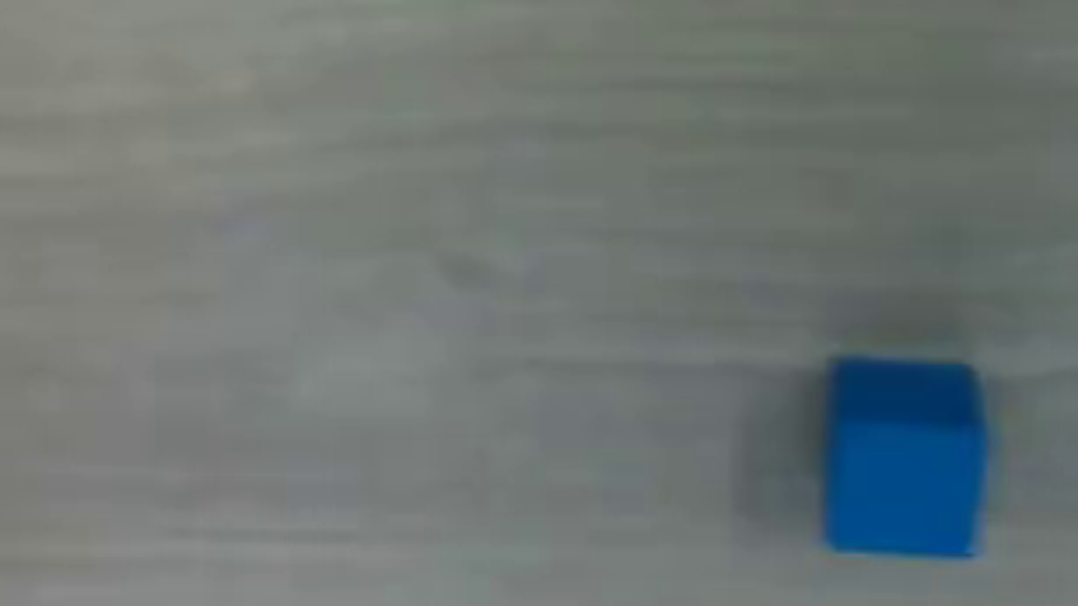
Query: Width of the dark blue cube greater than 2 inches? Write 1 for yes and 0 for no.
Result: 0
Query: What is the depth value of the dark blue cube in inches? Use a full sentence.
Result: In this image, the depth of the dark blue cube is roughly 14.1 inches.
